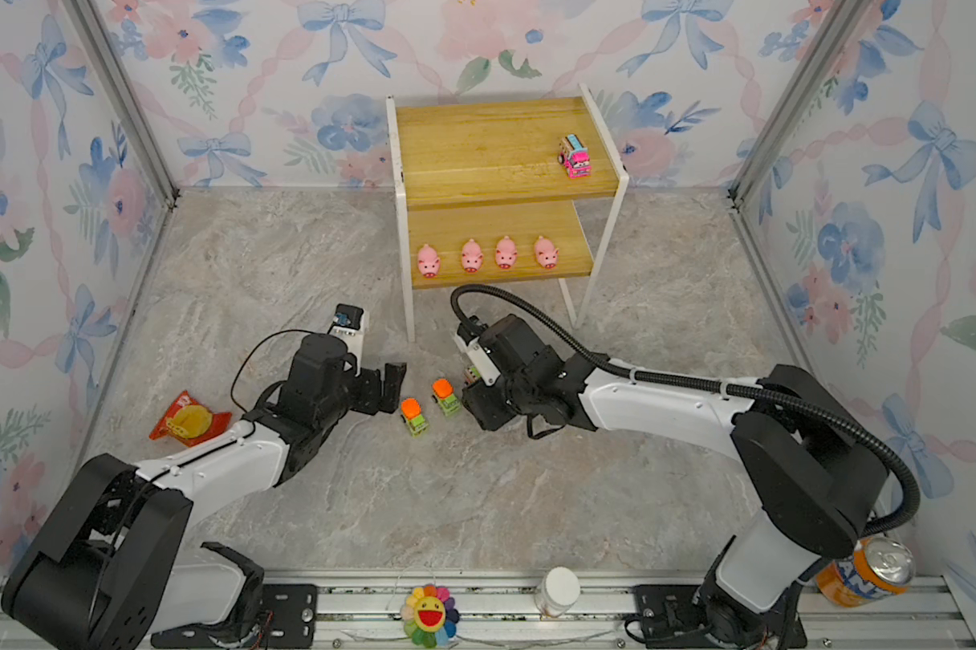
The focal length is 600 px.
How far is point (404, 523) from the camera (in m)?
0.831
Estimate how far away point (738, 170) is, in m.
1.222
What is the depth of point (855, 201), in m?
0.945
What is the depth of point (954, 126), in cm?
77.8
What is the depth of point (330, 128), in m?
1.146
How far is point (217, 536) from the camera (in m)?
0.820
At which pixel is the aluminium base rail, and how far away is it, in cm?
(805, 643), 73.2 cm
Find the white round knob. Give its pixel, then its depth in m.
(559, 590), 0.708 m
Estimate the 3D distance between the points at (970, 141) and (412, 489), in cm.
85.0
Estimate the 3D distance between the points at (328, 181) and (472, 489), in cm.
67.3
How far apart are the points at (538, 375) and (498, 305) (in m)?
0.106
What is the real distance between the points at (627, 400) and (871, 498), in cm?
20.0
